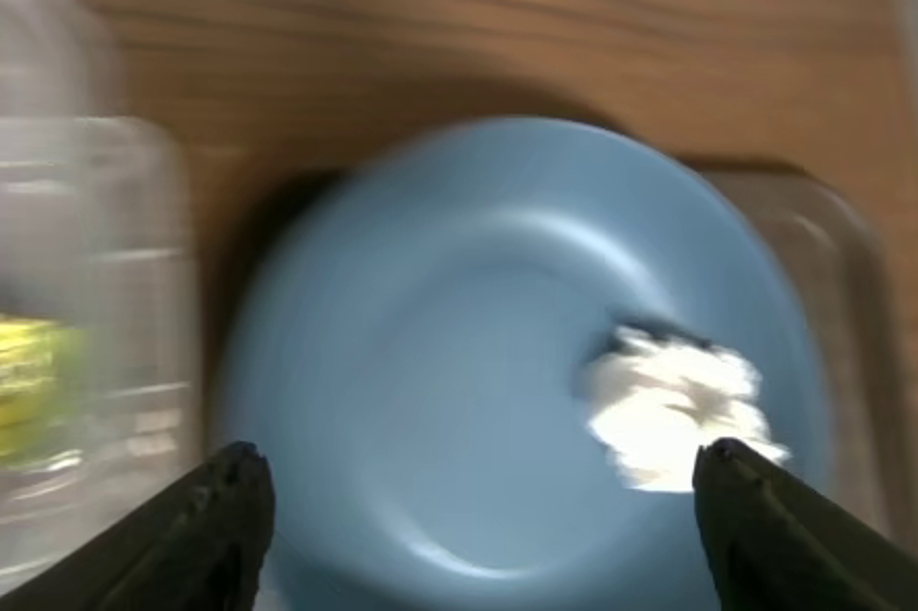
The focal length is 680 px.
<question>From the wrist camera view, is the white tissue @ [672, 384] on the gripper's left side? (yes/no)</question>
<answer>No</answer>
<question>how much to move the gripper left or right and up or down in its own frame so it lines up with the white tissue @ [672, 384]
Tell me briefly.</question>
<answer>Go 74 millimeters to the right and 88 millimeters down.</answer>
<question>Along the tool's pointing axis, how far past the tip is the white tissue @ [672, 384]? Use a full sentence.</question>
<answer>The approach depth from the fingertips to the white tissue @ [672, 384] is about 133 millimeters.</answer>
